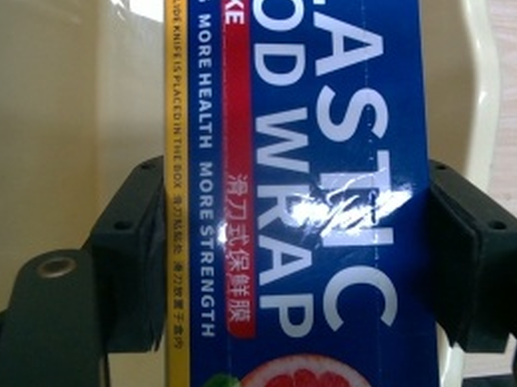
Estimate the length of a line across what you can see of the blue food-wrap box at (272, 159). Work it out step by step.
True size ≈ 5.6 cm
Opposite edges: (166, 159), (426, 159)
Size in the image = 426 − 166 = 260 px
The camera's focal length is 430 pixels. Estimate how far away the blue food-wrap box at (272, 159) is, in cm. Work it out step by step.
Depth = focal length × true size / size in the image = 430 × 5.6 / 260 = 9.3 cm
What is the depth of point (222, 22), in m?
0.094
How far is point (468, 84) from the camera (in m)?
0.139
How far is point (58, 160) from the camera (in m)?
0.195
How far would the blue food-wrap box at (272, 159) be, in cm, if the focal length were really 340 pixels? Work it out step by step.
Depth = focal length × true size / size in the image = 340 × 5.6 / 260 = 7.3 cm
